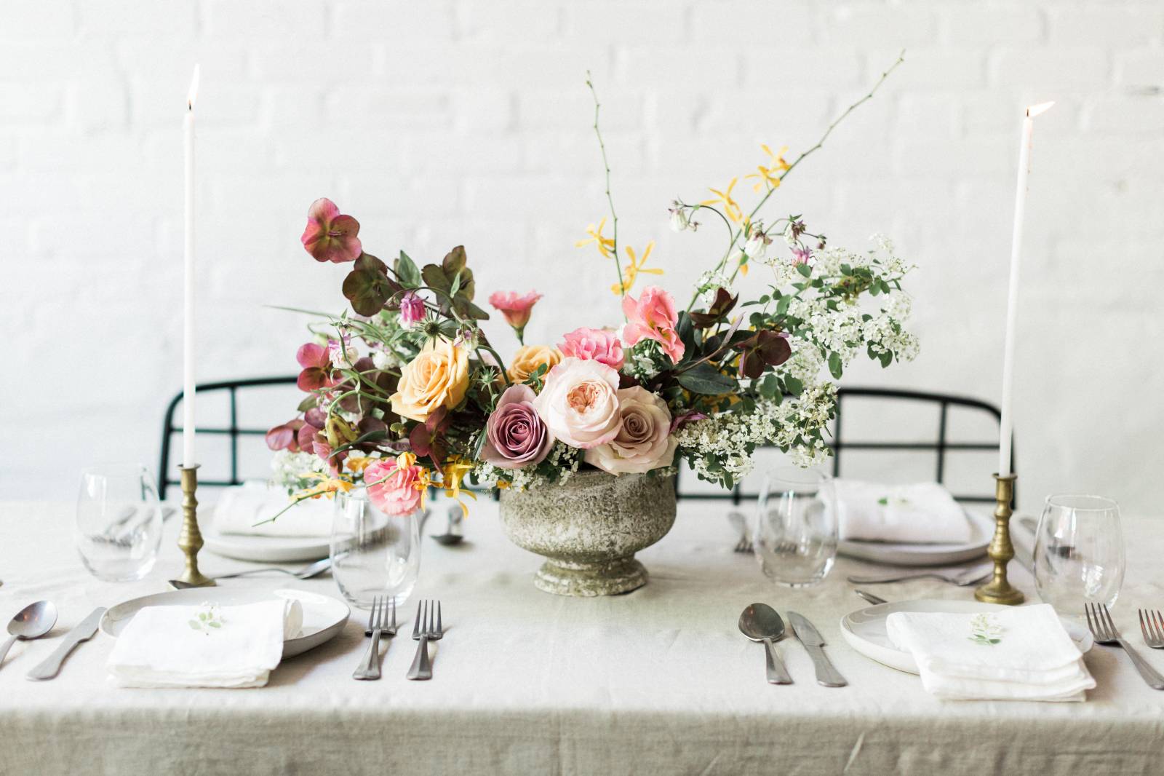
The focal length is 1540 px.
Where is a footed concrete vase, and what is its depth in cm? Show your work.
Position in the image: (589, 529)
Edge pixels: (512, 541), (673, 517)
Span in pixels = sqrt((673 - 512)^2 + (541 - 517)^2) = 163 px
Actual span ≈ 17.4 cm
Distance = focal length * actual span / span in pixels = 1540 * 17.4 / 163 = 164.4 cm
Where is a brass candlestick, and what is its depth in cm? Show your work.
Position in the image: (1001, 548)
Edge pixels: (999, 603), (1006, 474)
Span in pixels = sqrt((1006 - 999)^2 + (603 - 474)^2) = 129 px
Actual span ≈ 14.0 cm
Distance = focal length * actual span / span in pixels = 1540 * 14.0 / 129 = 167.1 cm
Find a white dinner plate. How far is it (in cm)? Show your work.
Position in the image: (890, 655)
Edge pixels: (841, 632), (1082, 624)
Span in pixels = sqrt((1082 - 841)^2 + (632 - 624)^2) = 241 px
Actual span ≈ 24.2 cm
Distance = focal length * actual span / span in pixels = 1540 * 24.2 / 241 = 154.6 cm
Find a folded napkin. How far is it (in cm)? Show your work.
Position in the image: (993, 655)
Edge pixels: (890, 638), (1086, 669)
Span in pixels = sqrt((1086 - 890)^2 + (669 - 638)^2) = 198 px
Actual span ≈ 18.6 cm
Distance = focal length * actual span / span in pixels = 1540 * 18.6 / 198 = 144.7 cm
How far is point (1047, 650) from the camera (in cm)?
145.5
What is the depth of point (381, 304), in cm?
160.3
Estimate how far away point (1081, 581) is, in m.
1.580
